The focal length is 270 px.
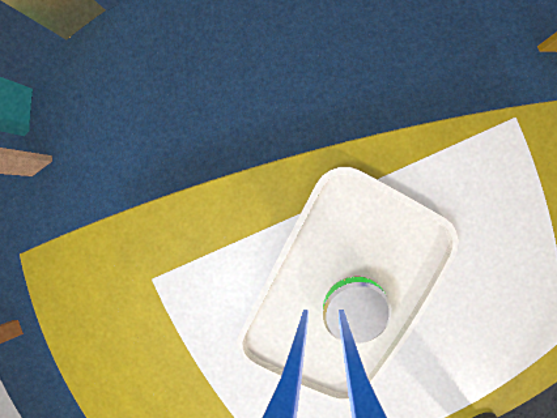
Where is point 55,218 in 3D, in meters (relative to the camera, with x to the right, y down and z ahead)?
(-1.347, 0.066, 1.278)

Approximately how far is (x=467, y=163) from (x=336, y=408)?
41.9 cm

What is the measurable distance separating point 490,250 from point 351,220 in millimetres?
215

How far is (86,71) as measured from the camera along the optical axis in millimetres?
1223

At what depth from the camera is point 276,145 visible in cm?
103.2

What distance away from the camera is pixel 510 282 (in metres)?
0.296

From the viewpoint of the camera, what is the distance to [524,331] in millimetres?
289

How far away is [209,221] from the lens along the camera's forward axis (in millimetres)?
371

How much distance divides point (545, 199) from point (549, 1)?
1827 mm

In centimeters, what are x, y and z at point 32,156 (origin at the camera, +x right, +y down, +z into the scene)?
(-143.2, -28.0, 111.8)

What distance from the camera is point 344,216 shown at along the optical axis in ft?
1.104

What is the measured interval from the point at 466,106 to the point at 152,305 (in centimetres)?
123.5

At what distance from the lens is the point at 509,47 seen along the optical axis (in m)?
0.821

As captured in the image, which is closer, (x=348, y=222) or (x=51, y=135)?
(x=348, y=222)

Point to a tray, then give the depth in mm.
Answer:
(339, 251), 339 mm

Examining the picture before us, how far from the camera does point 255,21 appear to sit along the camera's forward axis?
103.7cm

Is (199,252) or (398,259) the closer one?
(398,259)

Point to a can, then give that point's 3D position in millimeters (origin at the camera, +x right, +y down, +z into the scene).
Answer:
(358, 308), at (93, 120, 302)
